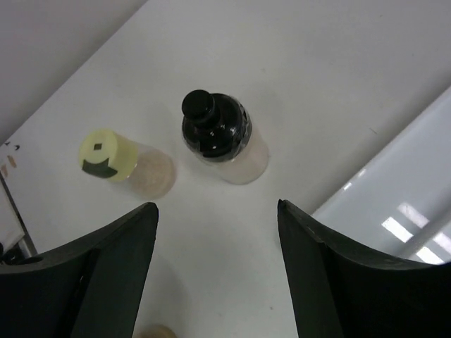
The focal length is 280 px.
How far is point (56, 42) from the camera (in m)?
0.419
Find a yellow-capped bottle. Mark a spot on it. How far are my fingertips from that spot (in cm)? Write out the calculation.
Where the fingertips would meet: pixel (217, 207), depth ≈ 14.9 cm
Yellow-capped bottle: pixel (132, 165), depth ≈ 28.1 cm
Ahead = object depth − fingertip depth = 28.1 − 14.9 = 13.2 cm
Right of the fingertips ≈ -9.1 cm
Down from the fingertips ≈ -2.5 cm
Total distance = √(ahead² + right² + down²) = √(13.2² + (-9.1)² + (-2.5)²) = 16.2 cm
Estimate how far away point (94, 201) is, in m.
0.382
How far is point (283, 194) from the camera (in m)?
0.309
